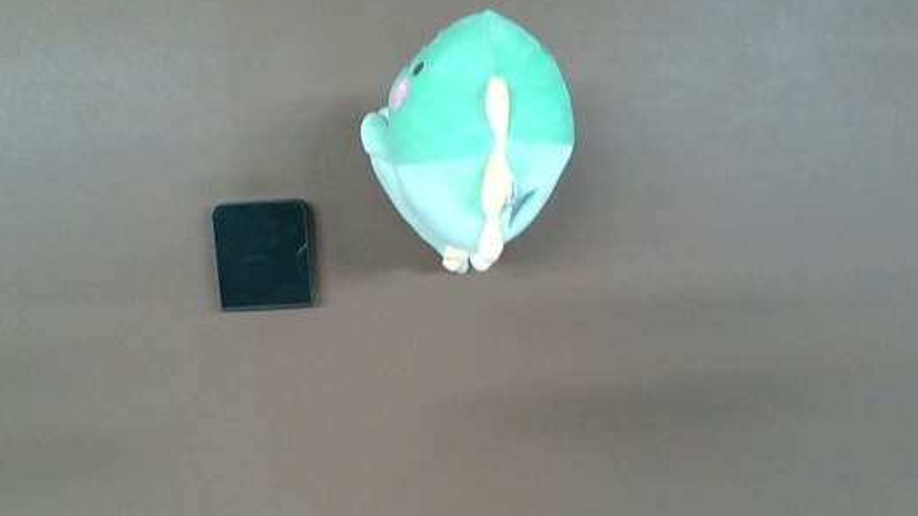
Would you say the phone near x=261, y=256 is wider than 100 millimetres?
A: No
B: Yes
A: No

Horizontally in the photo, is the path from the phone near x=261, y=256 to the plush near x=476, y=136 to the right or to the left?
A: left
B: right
B: right

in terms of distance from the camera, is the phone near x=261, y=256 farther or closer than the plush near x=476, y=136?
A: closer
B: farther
B: farther

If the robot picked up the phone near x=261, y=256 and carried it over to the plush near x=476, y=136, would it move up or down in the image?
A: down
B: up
B: up

